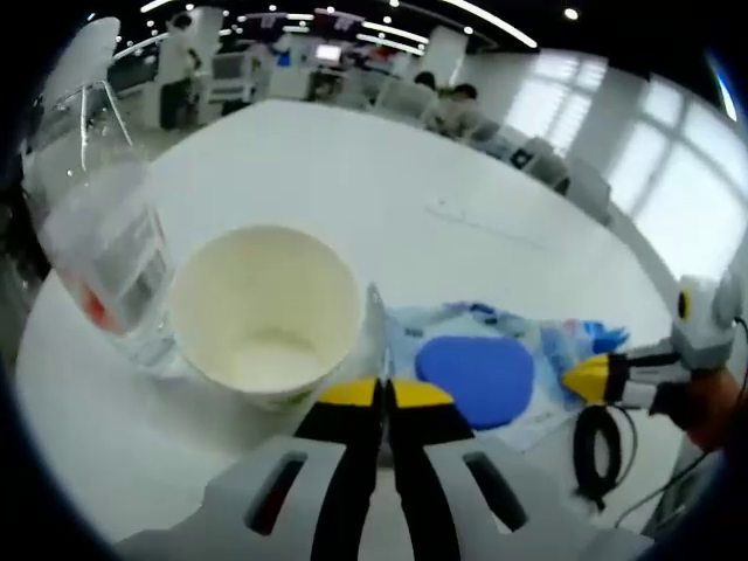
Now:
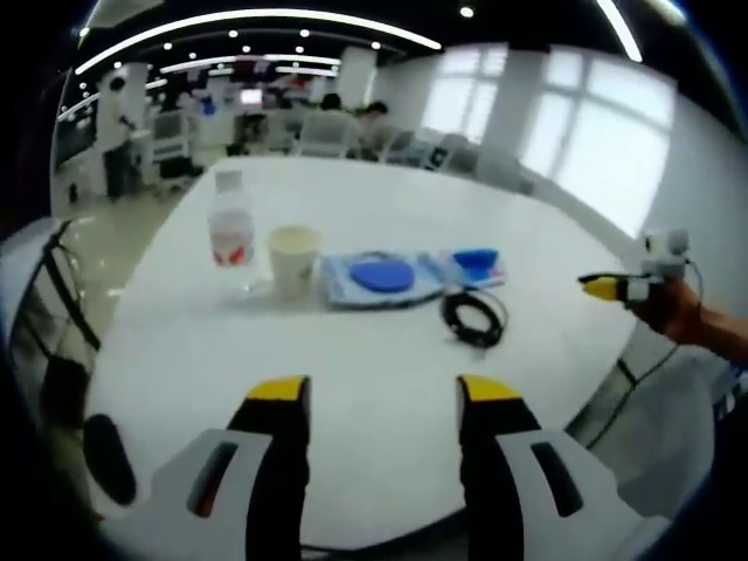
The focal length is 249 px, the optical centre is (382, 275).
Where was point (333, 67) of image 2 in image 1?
[420, 45]
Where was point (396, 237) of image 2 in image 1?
[503, 272]
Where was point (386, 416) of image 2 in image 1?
out of view
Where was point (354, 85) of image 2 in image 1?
[440, 67]
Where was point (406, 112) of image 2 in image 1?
[491, 105]
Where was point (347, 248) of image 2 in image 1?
[420, 282]
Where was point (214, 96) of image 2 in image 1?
[292, 52]
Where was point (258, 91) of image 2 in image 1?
[336, 49]
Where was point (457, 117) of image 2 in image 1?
[544, 123]
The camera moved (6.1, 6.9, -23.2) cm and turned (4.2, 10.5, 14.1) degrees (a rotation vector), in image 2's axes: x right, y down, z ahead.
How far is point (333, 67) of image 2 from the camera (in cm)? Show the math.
Match in image 1: (420, 45)
Lens distortion: too large to triangulate
Depth ≈ 422.6 cm
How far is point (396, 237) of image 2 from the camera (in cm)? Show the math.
Match in image 1: (503, 272)
Lens distortion: too large to triangulate
Depth ≈ 53.4 cm
